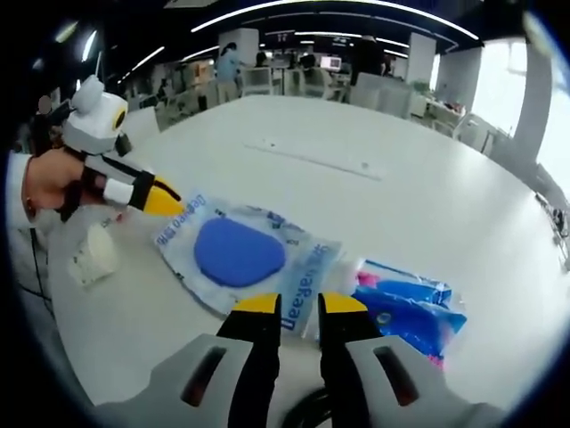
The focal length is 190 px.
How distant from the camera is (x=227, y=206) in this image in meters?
0.240

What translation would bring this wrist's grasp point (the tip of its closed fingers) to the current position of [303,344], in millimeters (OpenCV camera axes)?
(-5, 62, 3)

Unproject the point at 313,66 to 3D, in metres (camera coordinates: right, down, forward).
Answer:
(0.246, -1.918, 2.016)

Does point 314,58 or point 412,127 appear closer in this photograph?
point 412,127

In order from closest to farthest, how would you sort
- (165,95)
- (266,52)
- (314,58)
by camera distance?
(314,58) < (266,52) < (165,95)

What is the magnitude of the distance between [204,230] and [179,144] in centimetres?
38.2

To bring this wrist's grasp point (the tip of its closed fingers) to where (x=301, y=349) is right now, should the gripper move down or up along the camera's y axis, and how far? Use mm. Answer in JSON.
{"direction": "down", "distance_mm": 65}

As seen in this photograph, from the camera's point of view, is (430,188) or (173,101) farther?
(173,101)

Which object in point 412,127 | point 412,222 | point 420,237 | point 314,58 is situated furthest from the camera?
point 314,58

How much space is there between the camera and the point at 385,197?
0.274 metres

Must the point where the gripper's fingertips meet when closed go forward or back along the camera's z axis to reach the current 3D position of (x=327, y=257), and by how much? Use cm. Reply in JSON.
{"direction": "forward", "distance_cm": 3.4}

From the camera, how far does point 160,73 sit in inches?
113.32

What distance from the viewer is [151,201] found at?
0.535 ft

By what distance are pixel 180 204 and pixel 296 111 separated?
57.8cm

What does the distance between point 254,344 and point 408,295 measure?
16.5cm

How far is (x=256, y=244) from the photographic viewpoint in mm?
191

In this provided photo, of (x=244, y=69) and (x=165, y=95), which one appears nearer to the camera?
(x=244, y=69)

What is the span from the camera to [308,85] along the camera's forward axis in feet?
7.627

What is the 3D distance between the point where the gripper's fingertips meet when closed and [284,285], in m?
0.039

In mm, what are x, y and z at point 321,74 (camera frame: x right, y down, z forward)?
(344, -1818, 2079)

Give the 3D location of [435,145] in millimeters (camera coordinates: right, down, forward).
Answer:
(476, -212, 484)

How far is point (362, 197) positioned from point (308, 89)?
272.8 cm

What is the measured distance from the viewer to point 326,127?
498mm

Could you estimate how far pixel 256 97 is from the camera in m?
0.863

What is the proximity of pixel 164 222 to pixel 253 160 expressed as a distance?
200mm

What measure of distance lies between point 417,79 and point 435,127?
3411 millimetres

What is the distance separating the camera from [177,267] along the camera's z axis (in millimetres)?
167
